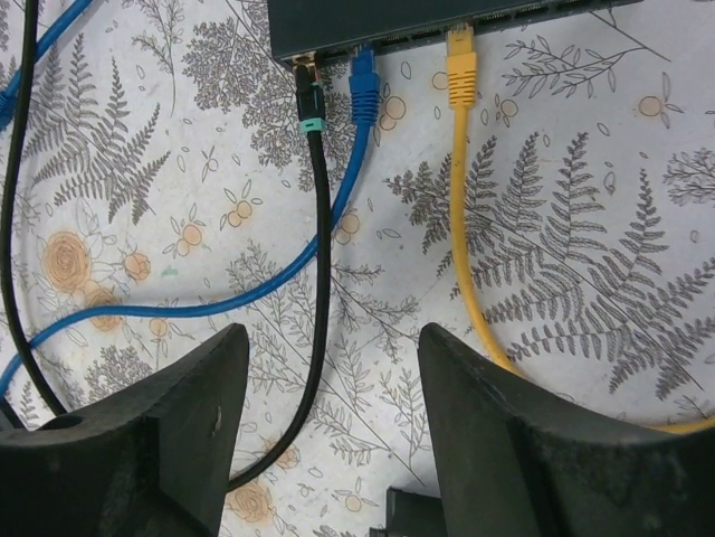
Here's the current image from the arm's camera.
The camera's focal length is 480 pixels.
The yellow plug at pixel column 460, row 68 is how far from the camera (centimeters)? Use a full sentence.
From the lens, the yellow plug at pixel column 460, row 68 is about 20.9 cm away.
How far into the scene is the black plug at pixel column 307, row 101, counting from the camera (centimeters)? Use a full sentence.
The black plug at pixel column 307, row 101 appears at a camera distance of 22.6 cm.
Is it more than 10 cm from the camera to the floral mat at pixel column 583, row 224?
yes
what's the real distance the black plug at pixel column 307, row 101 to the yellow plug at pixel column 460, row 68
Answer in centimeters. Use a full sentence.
The 3D distance between the black plug at pixel column 307, row 101 and the yellow plug at pixel column 460, row 68 comes to 7.0 cm.
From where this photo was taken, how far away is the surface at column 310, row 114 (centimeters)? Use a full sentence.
The surface at column 310, row 114 sits 22.8 cm from the camera.
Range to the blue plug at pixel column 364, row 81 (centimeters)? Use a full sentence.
Seen from the camera, the blue plug at pixel column 364, row 81 lies at a depth of 22.1 cm.
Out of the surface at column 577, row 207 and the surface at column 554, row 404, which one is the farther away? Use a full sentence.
Of the surface at column 577, row 207 and the surface at column 554, row 404, the more distant from the viewpoint is the surface at column 577, row 207.
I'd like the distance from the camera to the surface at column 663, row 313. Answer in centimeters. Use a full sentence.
Measured from the camera, the surface at column 663, row 313 is 21.1 cm away.
